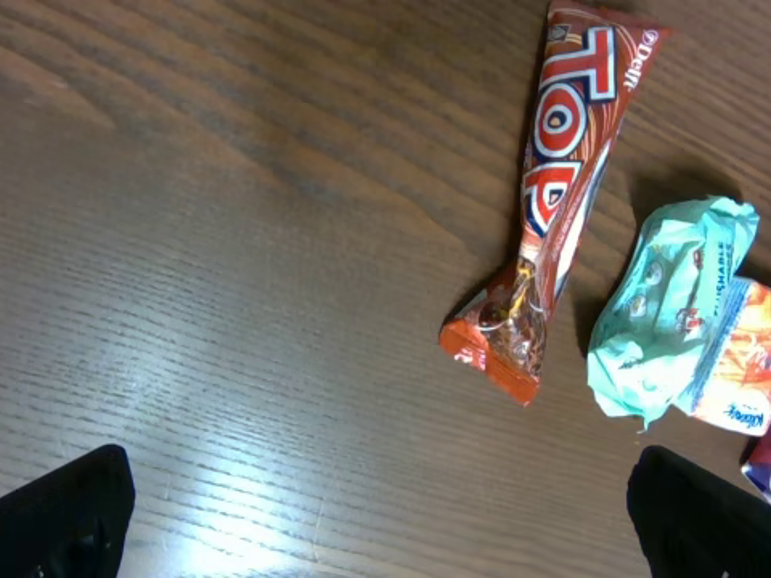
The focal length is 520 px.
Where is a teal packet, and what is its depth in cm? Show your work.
Position in the image: (662, 312)
Edges: (614, 416), (714, 198)
Apparent size = sqrt((714 - 614)**2 + (416 - 198)**2) = 240 px
Real size ~ 11.3 cm
Depth = focal length * real size / apparent size = 520 * 11.3 / 240 = 24.5 cm
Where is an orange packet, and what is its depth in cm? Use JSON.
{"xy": [603, 42], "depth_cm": 21.5}
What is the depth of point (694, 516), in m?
0.076
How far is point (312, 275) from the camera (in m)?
0.242
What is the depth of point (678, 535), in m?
0.080
